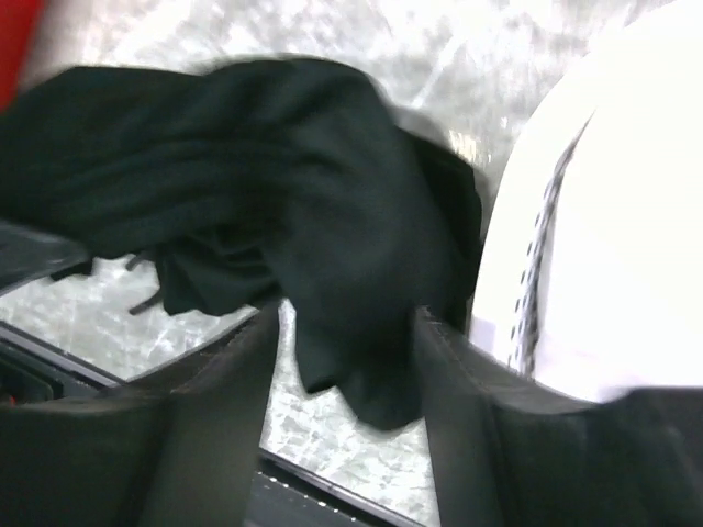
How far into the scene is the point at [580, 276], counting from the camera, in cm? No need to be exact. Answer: approx. 17 centimeters
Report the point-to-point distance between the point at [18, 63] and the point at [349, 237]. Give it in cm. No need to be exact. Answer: approx. 40 centimeters
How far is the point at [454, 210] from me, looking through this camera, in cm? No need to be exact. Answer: approx. 23 centimeters
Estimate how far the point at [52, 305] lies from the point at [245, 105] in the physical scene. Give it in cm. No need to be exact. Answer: approx. 33 centimeters
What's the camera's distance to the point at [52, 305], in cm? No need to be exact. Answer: approx. 42 centimeters
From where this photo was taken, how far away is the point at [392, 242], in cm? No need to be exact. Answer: approx. 20 centimeters
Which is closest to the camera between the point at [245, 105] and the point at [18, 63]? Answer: the point at [245, 105]
